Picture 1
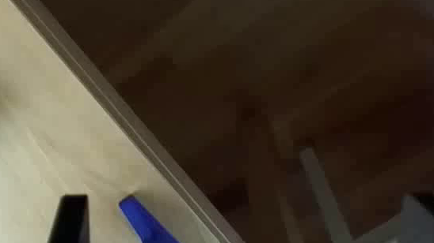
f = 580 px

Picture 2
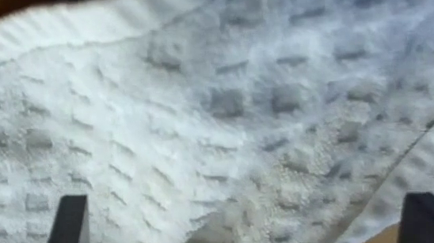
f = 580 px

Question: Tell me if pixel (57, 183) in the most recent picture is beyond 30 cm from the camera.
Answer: No.

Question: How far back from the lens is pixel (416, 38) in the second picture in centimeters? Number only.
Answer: 25.1

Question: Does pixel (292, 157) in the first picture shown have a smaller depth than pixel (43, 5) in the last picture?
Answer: No.

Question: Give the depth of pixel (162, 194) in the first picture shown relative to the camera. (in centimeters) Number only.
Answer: 51.5

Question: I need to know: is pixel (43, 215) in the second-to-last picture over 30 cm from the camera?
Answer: Yes.

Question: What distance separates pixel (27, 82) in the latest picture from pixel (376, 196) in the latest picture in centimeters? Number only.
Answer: 19.5

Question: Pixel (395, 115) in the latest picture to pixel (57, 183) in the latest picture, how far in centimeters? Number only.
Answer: 15.6

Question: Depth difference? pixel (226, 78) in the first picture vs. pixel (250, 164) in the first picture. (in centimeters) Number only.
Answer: 20.0

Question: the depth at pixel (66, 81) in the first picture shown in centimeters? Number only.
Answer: 47.1

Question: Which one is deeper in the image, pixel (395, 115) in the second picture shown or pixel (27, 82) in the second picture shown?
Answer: pixel (395, 115) in the second picture shown

